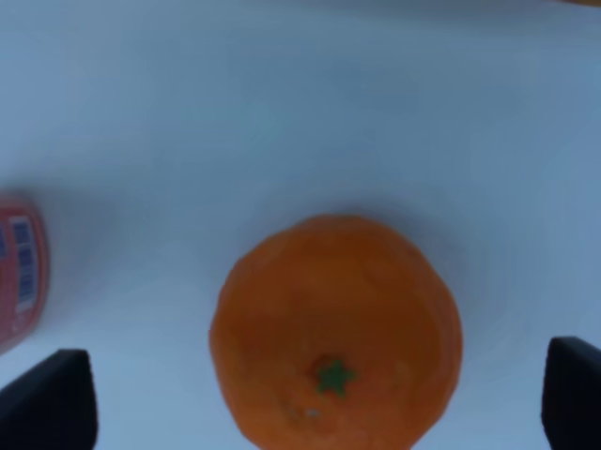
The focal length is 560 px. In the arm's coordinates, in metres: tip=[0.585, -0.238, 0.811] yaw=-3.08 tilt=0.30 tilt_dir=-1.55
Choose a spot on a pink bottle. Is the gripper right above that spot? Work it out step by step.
Pink bottle: at (23, 248)
Spot straight below the gripper: (316, 343)
Offset right in the picture: about -0.091 m
Offset up in the picture: about 0.020 m
Picture right, in the arm's axes = (cos(yaw), sin(yaw)) = (cos(-3.08), sin(-3.08)) = (-0.998, -0.062)
Picture up, in the arm's axes = (-sin(yaw), cos(yaw)) = (0.062, -0.998)
Move = offset right * picture right + offset up * picture up = -0.091 * (-0.998, -0.062) + 0.020 * (0.062, -0.998) = (0.092, -0.014) m
Target = tip + move = (0.585, -0.238) + (0.092, -0.014) = (0.677, -0.252) m
Distance to move = sqrt(0.092^2 + (-0.014)^2) = 0.093 m
Lined up (within 0.02 m)? 0.093 >= 0.02, so no
